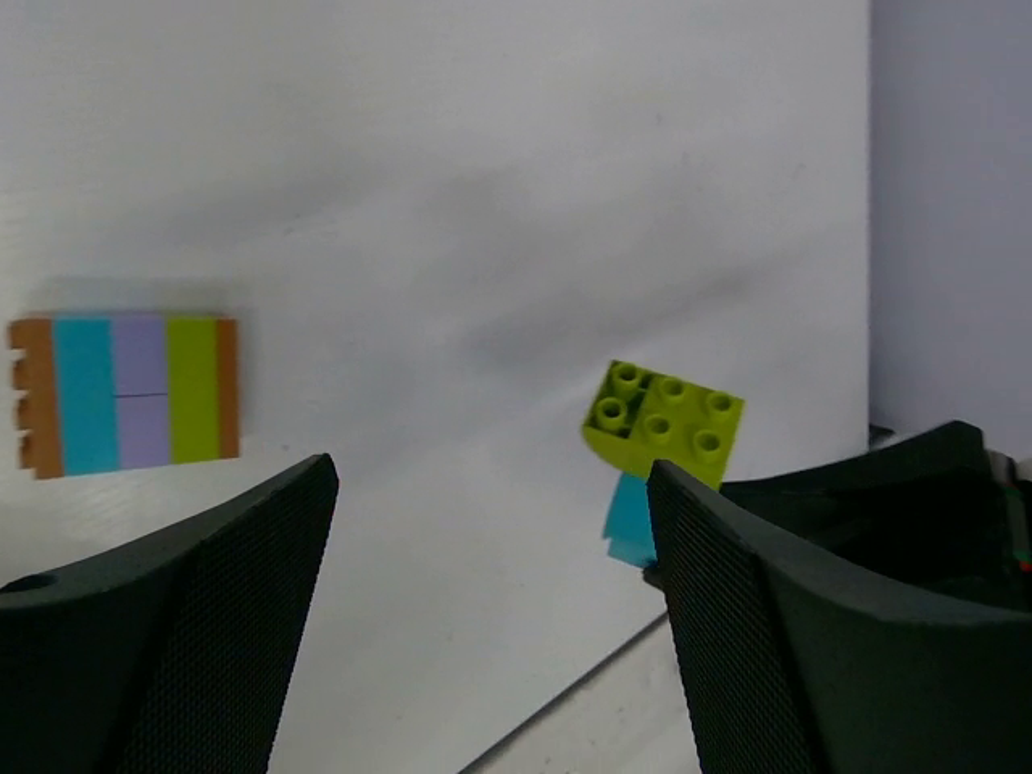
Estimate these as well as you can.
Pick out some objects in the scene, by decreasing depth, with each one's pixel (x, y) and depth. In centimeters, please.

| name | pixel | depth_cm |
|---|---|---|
| multicolored toy block stack | [102, 394] | 25.4 |
| multicolored toy block stack | [637, 416] | 20.9 |

